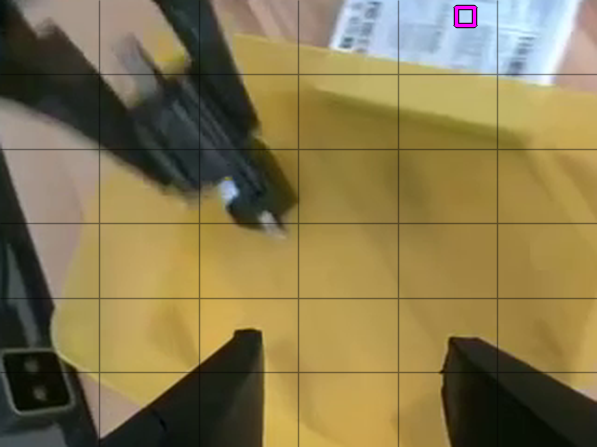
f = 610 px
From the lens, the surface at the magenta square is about 297 mm away.
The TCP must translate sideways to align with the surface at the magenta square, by 69 mm to the right.
